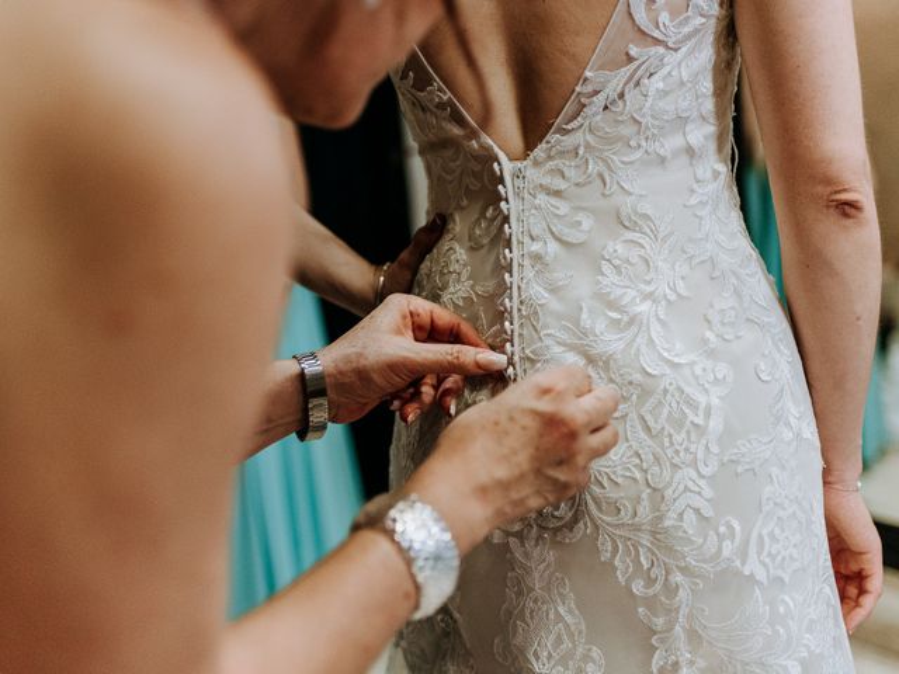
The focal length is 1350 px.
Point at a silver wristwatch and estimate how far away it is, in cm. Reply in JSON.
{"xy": [417, 545], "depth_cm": 78.2}
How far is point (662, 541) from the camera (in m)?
0.983
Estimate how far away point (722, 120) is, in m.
1.010
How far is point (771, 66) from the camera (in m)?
0.947
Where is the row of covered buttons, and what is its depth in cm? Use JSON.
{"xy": [507, 274], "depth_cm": 101.3}
